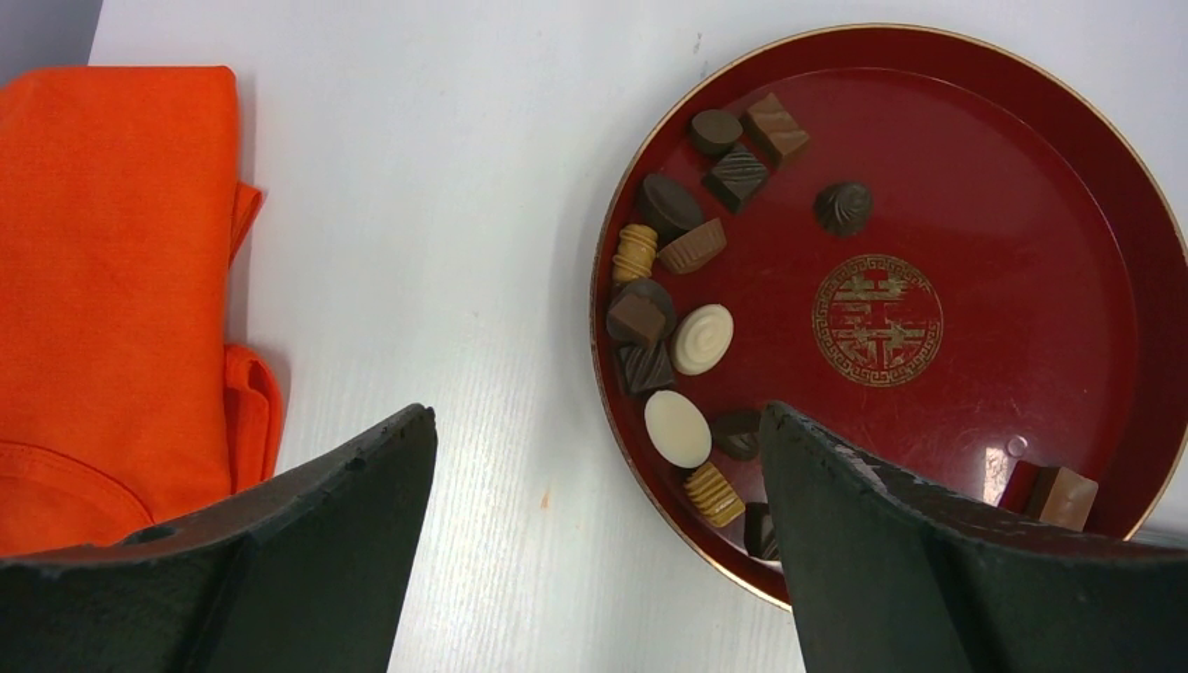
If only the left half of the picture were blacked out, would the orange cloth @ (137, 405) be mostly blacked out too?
yes
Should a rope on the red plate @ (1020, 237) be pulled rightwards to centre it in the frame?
no
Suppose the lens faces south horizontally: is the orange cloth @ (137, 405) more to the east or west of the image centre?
east
